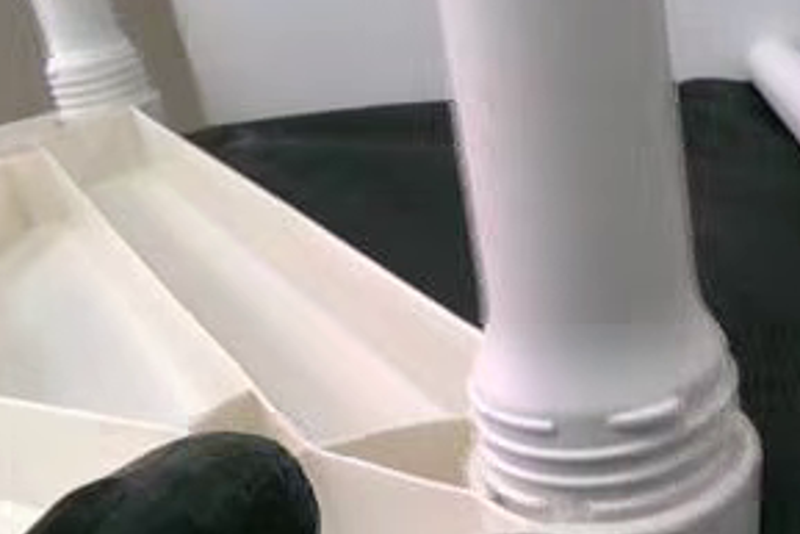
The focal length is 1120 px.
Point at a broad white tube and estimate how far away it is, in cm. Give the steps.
Pixel: (607, 416)
Edge pixels: (458, 117), (673, 94)
Apparent size = √((673 - 458)² + (117 - 94)²) = 216 px
Actual size ≈ 3.7 cm
Depth = focal length × actual size / apparent size = 1120 × 3.7 / 216 = 19.2 cm
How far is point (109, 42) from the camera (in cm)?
55.4
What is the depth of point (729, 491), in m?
0.201
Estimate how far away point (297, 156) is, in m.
0.509
